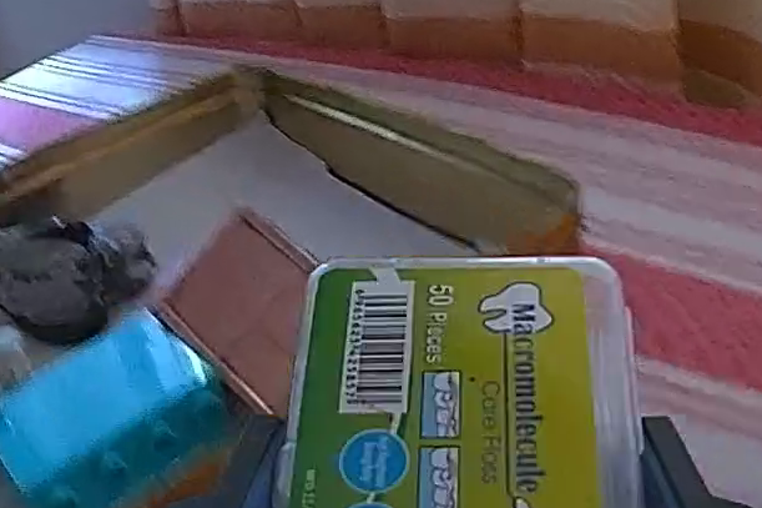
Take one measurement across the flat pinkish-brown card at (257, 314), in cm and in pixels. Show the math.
Real size: about 4.0 cm
Opposite edges: (214, 364), (309, 256)
Size in pixels = sqrt((309 - 214)^2 + (364 - 256)^2) = 144 px
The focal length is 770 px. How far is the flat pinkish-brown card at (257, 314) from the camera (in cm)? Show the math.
Distance from the camera = focal length * real size / size in pixels = 770 * 4.0 / 144 = 21.4 cm
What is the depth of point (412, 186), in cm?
30.4
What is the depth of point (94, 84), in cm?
49.9
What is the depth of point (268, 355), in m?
0.199
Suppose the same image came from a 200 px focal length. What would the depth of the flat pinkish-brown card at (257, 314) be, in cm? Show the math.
Distance from the camera = focal length * real size / size in pixels = 200 * 4.0 / 144 = 5.6 cm
